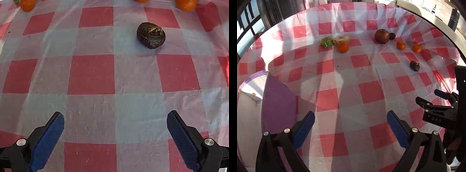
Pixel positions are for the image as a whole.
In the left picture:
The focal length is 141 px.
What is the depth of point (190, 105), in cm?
15.4
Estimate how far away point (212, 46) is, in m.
0.198
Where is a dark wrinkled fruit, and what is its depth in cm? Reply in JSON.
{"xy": [151, 35], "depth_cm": 17.7}
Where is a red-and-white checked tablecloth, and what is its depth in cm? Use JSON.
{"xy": [92, 75], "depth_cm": 17.3}
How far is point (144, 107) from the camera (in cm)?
15.4
